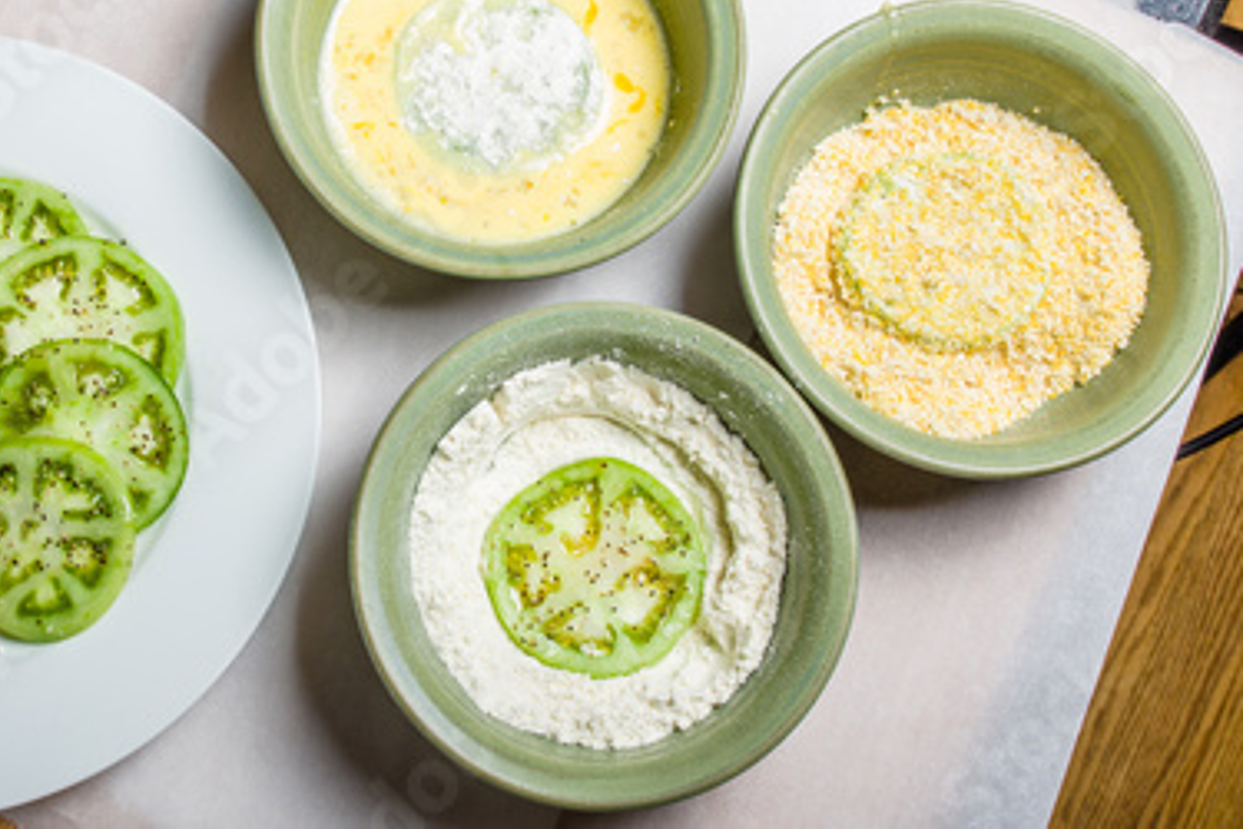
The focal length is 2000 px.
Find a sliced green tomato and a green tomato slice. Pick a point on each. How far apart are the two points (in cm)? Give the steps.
Sliced green tomato: pixel (943, 250), depth ≈ 66.4 cm
Green tomato slice: pixel (594, 568), depth ≈ 65.6 cm
Gap in the image plane ≈ 15.7 cm
Depth gap = 66.4 − 65.6 = 0.8 cm
Distance = √(gap in the image plane² + depth gap²) = √(15.7² + 0.8²) = 15.7 cm
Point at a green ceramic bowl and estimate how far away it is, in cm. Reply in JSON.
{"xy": [803, 575], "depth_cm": 63.4}
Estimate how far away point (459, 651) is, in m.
0.641
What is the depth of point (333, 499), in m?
0.687
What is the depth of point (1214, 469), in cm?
72.8
